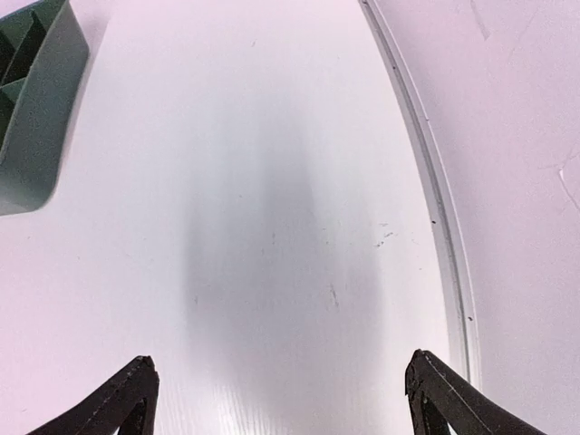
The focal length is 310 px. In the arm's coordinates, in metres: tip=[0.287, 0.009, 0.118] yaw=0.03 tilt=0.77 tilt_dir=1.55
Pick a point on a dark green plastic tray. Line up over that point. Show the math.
Dark green plastic tray: at (43, 44)
Going straight down, the gripper lands at: (275, 344)
Gap right in the picture ≈ -0.205 m
Gap up in the picture ≈ 0.228 m
Picture right, in the arm's axes = (cos(yaw), sin(yaw)) = (cos(0.03), sin(0.03)) = (1.000, 0.030)
Picture up, in the arm's axes = (-sin(yaw), cos(yaw)) = (-0.030, 1.000)
Move = gap right × picture right + gap up × picture up = -0.205 × (1.000, 0.030) + 0.228 × (-0.030, 1.000) = (-0.212, 0.222) m
Goal = tip + move = (0.287, 0.009) + (-0.212, 0.222) = (0.075, 0.231) m
Distance to move = √((-0.212)² + 0.222²) = 0.307 m
Lined up already (within 0.02 m)? 0.307 ≥ 0.02, so no
